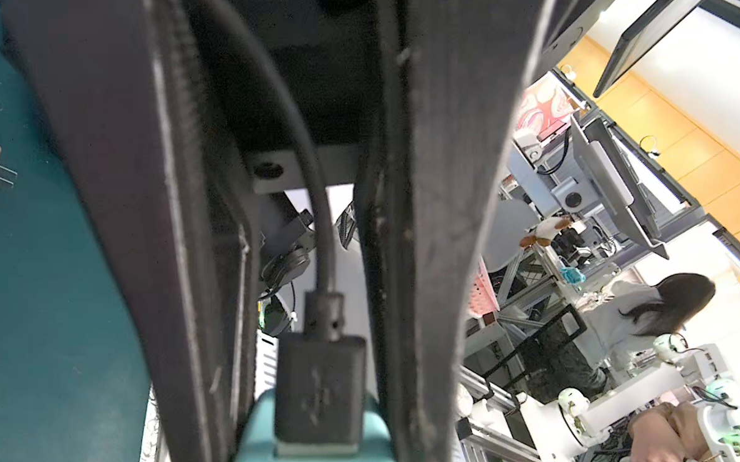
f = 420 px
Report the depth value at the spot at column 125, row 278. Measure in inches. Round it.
2 inches
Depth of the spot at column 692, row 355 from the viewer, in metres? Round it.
0.74 metres
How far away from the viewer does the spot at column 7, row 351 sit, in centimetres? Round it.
25 centimetres
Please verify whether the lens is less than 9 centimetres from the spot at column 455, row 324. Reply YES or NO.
YES
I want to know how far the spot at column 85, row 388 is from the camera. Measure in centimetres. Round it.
28 centimetres
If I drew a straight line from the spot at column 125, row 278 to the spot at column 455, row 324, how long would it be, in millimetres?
50 millimetres
